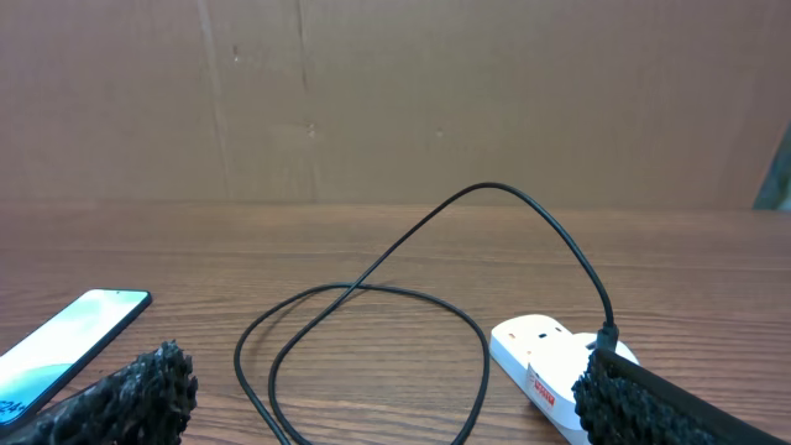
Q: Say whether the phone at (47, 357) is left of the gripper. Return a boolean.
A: True
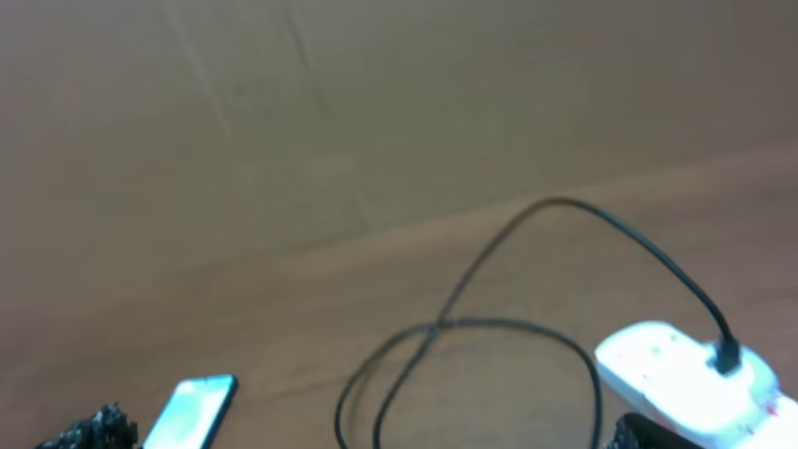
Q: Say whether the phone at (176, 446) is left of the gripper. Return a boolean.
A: True
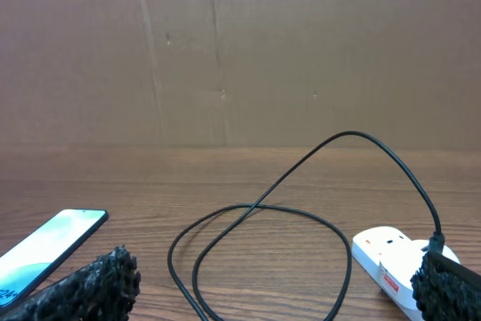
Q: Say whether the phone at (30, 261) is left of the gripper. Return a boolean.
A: True
